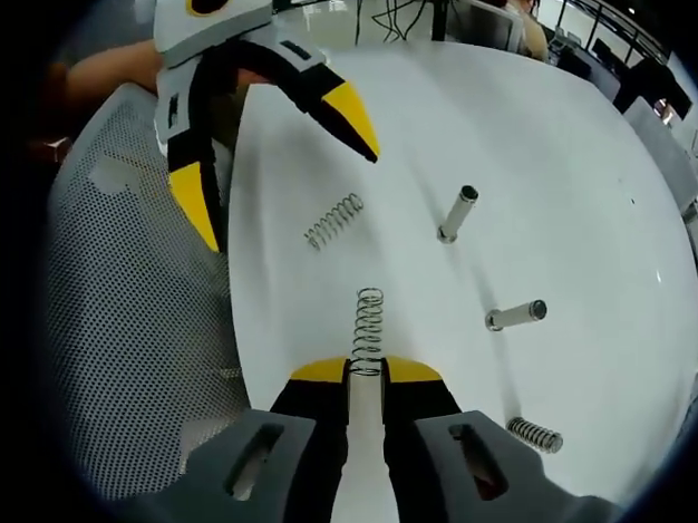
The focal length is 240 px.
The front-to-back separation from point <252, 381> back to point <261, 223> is 45 mm.
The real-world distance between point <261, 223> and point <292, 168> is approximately 65 mm.
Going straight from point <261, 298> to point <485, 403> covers 192 mm.
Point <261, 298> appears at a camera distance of 178 mm.
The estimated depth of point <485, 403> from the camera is 130 mm.
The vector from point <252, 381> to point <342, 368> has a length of 102 mm.
